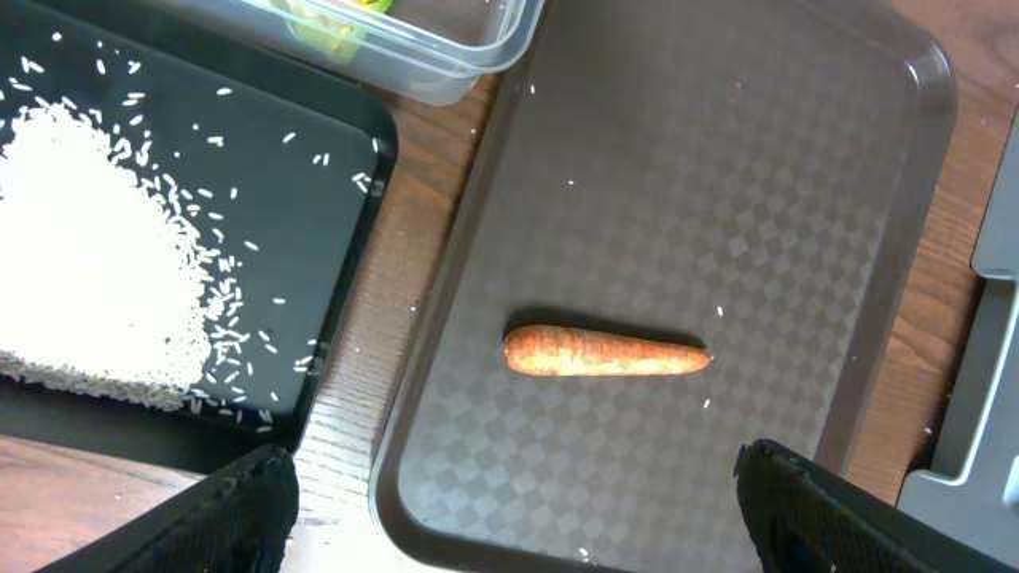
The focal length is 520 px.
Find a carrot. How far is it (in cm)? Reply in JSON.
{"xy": [550, 350], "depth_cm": 28.2}
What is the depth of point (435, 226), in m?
0.288
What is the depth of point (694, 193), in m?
0.322
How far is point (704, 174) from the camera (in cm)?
32.3
